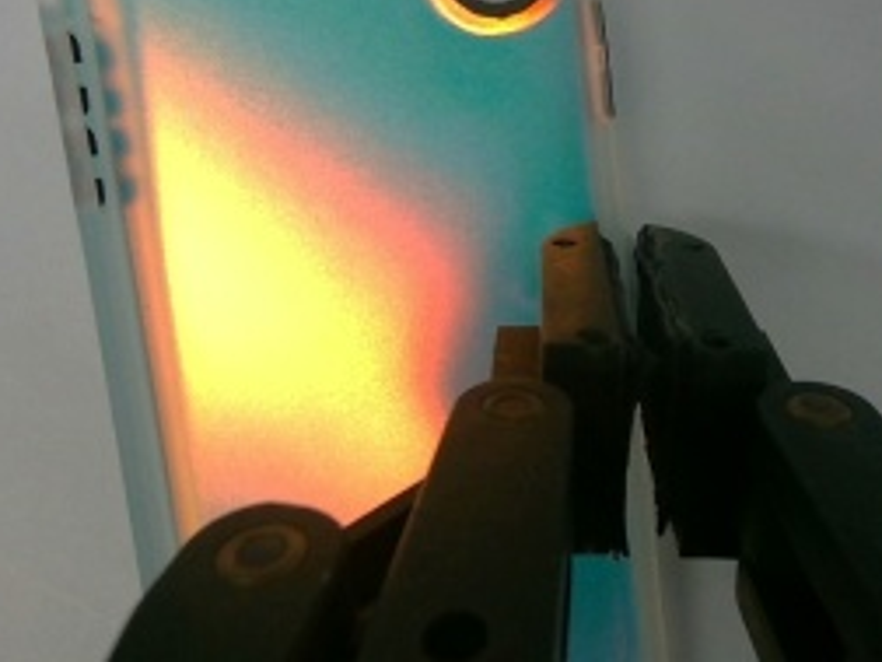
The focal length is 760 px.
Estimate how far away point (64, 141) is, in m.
0.111
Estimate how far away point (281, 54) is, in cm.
10.9
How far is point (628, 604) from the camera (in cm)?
11.2
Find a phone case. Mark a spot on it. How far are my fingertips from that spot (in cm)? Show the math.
Where the fingertips would meet: pixel (615, 285), depth ≈ 11.2 cm
Phone case: pixel (337, 124), depth ≈ 11.0 cm
Forward = object depth - fingertip depth = 11.0 - 11.2 = -0.2 cm
Right of the fingertips ≈ -4.0 cm
Down from the fingertips ≈ -2.3 cm
Distance = √(forward² + right² + down²) = √((-0.2)² + (-4.0)² + (-2.3)²) = 4.6 cm
